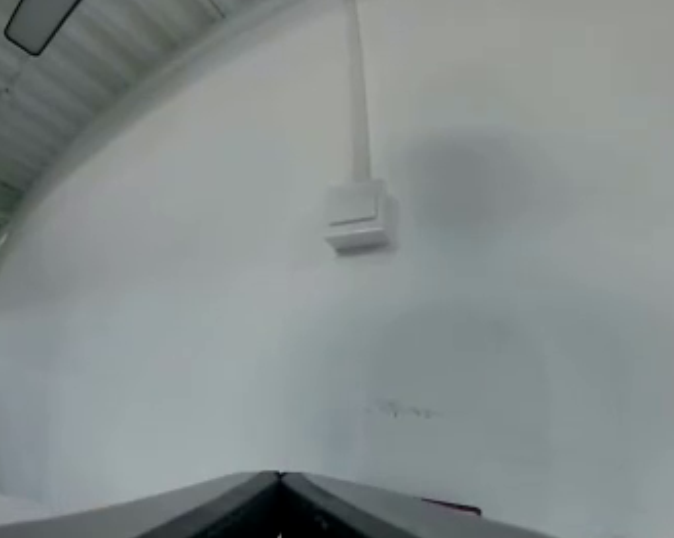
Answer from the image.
Query: camera to the small box near [356, 218] distance pls
Give it in inches.
Result: Roughly 16.8 in.
Query: For this image, determine the depth of the wall near [559, 210]. Give it in inches.
Result: I'd estimate 14.6 in.
Query: How far away from the viewer does point [142, 337] sit (inches)?
Result: It's about 22.7 in away.
Query: What's the distance from my viewpoint to point [220, 405] (inches)?
Result: 17.4 in from the camera.
Query: Could you estimate how far point [424, 105] is from the camera (inches)?
Result: It's 20.3 in away.
Query: How far is point [196, 360] from me, looking through this camera (inches)?
Result: Depth: 19.5 in.
